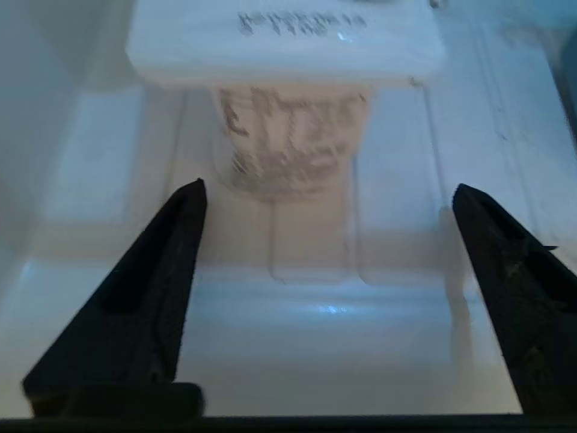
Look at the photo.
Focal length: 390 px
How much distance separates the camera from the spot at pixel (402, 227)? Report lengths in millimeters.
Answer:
About 161 millimeters.
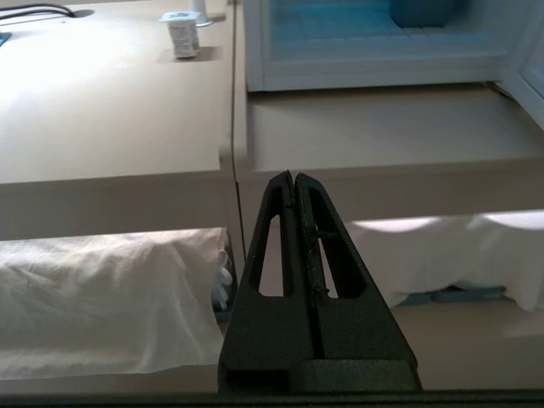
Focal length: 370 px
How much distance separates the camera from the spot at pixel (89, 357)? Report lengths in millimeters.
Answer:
About 747 millimeters.
